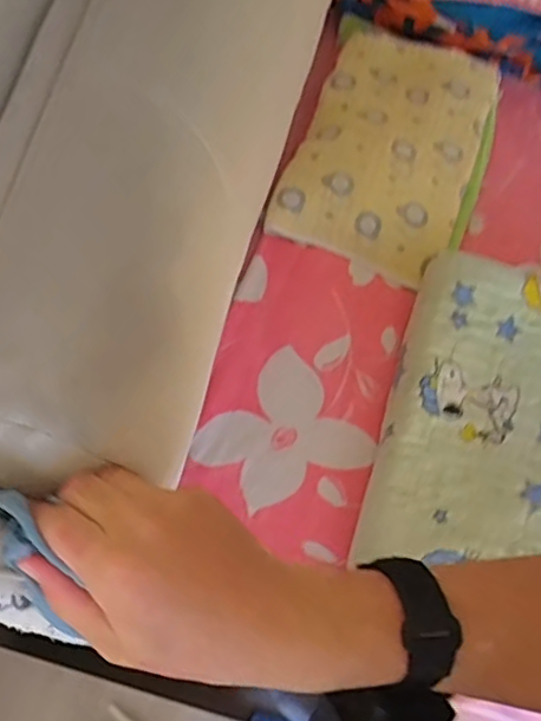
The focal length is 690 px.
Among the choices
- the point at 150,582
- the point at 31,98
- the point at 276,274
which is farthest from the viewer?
the point at 276,274

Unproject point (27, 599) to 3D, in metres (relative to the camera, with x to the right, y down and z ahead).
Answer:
(-0.123, 0.122, 0.330)

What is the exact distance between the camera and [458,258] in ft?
3.27

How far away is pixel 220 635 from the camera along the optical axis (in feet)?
0.99

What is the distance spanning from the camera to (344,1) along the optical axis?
4.049 feet

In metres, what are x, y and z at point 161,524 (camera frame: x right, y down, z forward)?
(-0.051, 0.077, 0.311)

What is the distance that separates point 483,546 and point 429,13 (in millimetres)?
866

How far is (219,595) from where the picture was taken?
0.998ft

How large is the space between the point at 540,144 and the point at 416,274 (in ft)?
1.01

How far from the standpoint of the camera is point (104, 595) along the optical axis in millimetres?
299

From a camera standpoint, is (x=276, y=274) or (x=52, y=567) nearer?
(x=52, y=567)

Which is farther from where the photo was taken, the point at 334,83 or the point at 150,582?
the point at 334,83

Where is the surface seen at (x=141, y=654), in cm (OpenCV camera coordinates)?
(-6.0, 13.7, 30.5)

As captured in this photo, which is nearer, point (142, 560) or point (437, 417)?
point (142, 560)

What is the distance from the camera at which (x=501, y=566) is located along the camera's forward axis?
1.131ft

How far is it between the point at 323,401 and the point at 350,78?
0.54 metres

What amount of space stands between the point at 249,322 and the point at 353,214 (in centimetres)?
22.7

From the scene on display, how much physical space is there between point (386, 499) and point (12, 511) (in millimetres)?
599

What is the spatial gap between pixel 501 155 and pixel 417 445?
1.644 ft

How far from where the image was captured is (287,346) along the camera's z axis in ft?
3.18

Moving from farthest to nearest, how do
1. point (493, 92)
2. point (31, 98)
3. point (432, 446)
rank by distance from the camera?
point (493, 92) → point (432, 446) → point (31, 98)

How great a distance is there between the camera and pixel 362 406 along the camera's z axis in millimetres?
989

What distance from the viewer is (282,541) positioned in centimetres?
86.0
